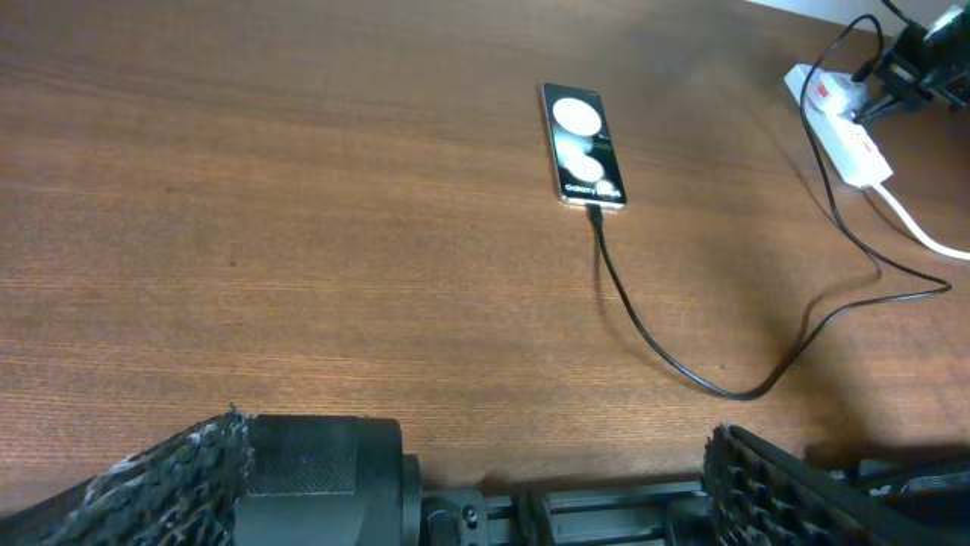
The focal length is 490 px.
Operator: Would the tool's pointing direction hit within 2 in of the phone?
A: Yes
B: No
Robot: B
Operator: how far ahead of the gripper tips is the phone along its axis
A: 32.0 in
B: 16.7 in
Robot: B
